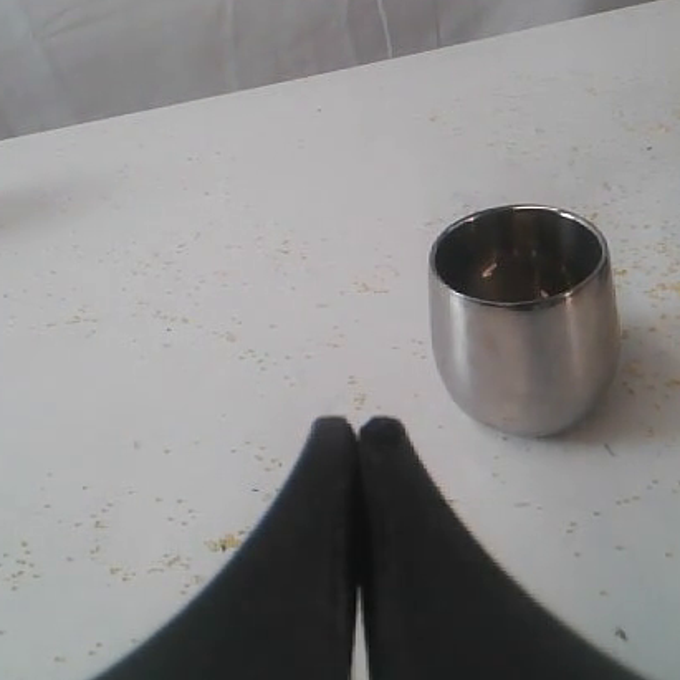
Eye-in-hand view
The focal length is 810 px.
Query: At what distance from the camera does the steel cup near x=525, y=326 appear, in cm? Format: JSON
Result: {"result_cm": 28.4}
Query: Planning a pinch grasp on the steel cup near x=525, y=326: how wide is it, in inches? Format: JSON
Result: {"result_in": 2.7}
